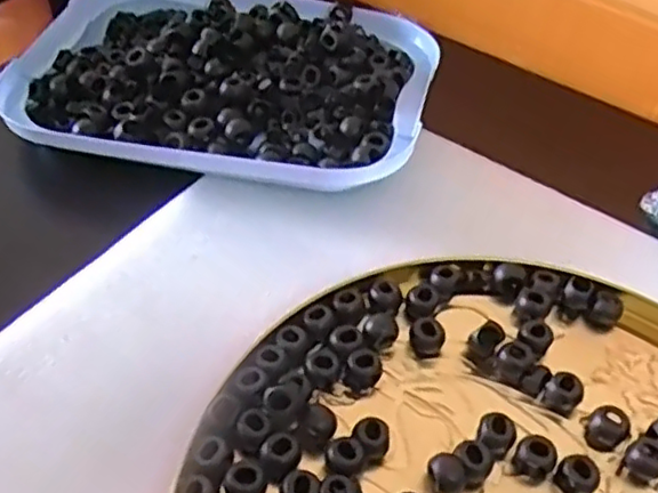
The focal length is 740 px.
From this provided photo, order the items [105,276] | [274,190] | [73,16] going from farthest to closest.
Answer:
[73,16], [274,190], [105,276]

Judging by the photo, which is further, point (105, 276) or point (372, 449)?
point (105, 276)

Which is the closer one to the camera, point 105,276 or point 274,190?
point 105,276

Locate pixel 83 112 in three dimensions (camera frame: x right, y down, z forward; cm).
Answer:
(-14.2, -7.8, 42.9)

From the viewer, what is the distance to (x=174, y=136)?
42.1 centimetres

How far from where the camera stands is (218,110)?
435mm

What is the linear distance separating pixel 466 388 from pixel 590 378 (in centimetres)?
6.2

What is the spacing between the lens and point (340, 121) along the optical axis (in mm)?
439

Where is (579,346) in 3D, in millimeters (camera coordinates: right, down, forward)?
(127, 51, 371)

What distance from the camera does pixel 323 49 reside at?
1.538 ft

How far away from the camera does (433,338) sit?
35.9cm

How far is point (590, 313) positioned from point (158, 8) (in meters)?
0.359

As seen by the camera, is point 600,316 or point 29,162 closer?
point 600,316

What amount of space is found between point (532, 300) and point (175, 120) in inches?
8.86

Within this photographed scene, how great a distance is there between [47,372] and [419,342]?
176 millimetres

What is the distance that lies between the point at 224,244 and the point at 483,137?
0.357 meters

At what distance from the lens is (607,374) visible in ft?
1.185

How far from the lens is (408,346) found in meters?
0.373

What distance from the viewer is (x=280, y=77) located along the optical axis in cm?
45.8

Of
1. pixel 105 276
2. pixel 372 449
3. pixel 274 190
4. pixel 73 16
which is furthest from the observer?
pixel 73 16

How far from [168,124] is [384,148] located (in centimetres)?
12.5

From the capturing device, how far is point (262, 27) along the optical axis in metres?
0.474

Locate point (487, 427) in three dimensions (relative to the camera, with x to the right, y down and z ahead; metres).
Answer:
(0.071, 0.081, 0.326)
